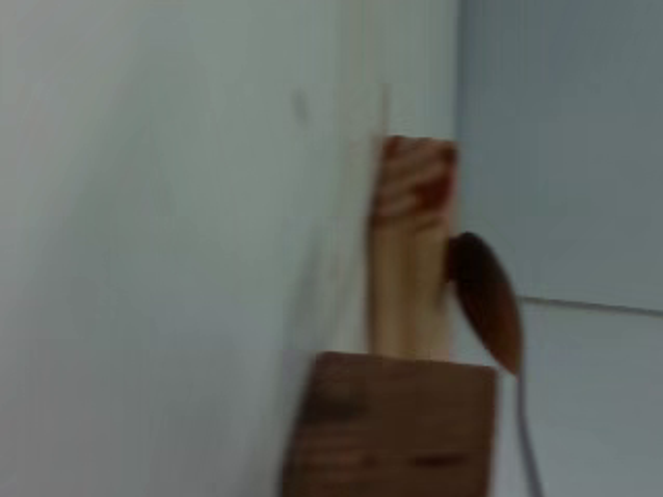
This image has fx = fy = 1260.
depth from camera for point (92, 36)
roughly 0.095 m

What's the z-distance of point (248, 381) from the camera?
roughly 0.159 m

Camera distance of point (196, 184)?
roughly 0.127 m

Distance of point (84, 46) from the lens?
roughly 0.094 m

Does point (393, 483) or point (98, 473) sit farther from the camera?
point (393, 483)

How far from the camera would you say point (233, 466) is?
roughly 0.155 m

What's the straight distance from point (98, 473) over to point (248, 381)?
roughly 0.054 m

